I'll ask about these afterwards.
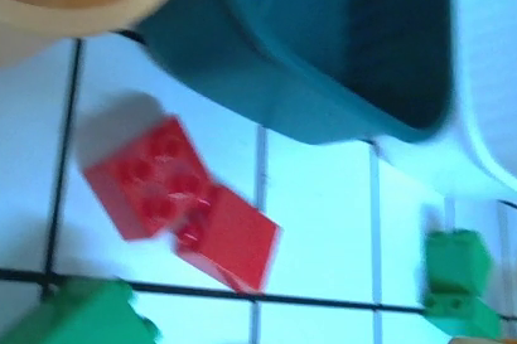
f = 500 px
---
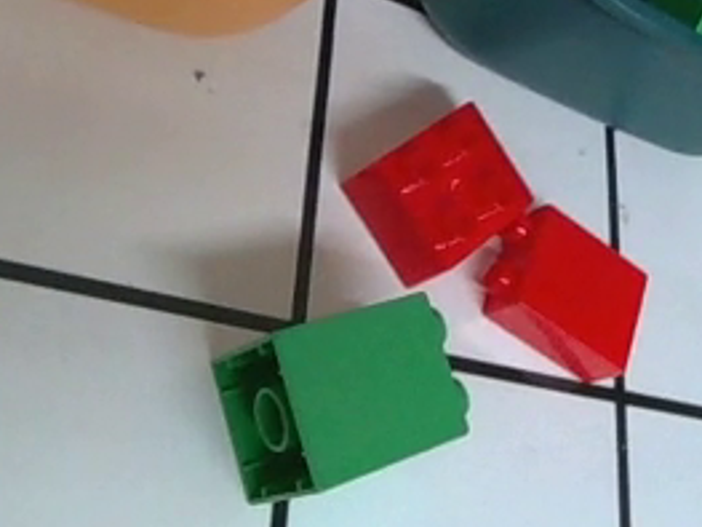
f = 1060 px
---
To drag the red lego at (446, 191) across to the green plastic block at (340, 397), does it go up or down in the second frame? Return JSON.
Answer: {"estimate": "down"}
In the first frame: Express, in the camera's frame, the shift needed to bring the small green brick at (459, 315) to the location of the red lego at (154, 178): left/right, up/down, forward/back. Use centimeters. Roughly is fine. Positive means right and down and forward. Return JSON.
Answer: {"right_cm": -17, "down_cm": -8, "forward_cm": -12}
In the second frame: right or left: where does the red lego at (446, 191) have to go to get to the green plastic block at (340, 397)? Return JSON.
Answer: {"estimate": "left"}
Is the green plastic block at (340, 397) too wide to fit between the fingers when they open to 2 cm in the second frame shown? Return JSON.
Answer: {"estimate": true}
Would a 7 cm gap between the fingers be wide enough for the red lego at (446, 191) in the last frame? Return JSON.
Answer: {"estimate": true}
